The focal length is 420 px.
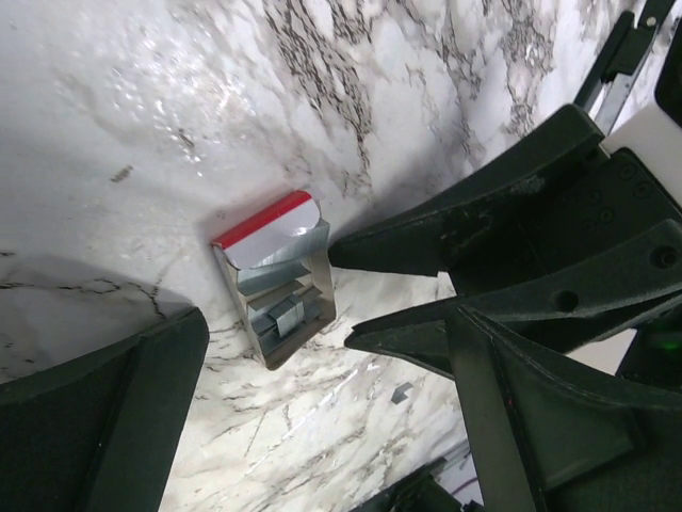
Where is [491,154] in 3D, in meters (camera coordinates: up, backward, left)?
(0.071, -0.277, -0.098)

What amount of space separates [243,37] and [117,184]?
0.053 metres

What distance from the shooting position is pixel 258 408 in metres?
0.208

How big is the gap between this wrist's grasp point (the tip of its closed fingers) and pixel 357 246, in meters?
0.045

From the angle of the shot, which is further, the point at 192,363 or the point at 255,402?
the point at 255,402

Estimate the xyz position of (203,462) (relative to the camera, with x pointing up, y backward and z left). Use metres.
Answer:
(-0.094, -0.195, 0.067)

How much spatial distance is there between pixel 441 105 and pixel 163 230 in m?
0.147

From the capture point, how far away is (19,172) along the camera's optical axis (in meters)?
0.092

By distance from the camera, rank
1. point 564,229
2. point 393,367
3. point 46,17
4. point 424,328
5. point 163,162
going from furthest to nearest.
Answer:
point 393,367
point 564,229
point 424,328
point 163,162
point 46,17

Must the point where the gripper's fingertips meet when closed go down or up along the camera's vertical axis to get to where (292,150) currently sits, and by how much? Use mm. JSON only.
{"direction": "up", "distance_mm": 58}

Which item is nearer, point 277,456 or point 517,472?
point 517,472

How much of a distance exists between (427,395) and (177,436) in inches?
13.82

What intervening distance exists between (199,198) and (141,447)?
71mm

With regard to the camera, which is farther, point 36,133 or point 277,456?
point 277,456

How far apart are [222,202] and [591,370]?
4.42 inches

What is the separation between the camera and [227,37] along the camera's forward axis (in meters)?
0.113

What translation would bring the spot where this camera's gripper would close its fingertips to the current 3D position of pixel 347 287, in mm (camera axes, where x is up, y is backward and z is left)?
(5, -70, -9)

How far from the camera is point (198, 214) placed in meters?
0.132

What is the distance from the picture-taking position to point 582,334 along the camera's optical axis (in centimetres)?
15.9

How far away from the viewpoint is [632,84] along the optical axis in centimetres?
34.7

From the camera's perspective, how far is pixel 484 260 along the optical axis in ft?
0.692

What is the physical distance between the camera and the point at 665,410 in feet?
0.166

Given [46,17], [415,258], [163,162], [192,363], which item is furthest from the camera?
[415,258]

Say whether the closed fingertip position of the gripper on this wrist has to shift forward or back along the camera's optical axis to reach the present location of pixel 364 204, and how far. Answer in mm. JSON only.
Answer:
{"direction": "forward", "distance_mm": 47}

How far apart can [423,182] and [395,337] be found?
0.100 meters

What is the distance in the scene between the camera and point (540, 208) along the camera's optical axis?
0.623 ft

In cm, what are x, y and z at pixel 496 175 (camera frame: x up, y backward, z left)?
(3.7, -18.1, -6.6)
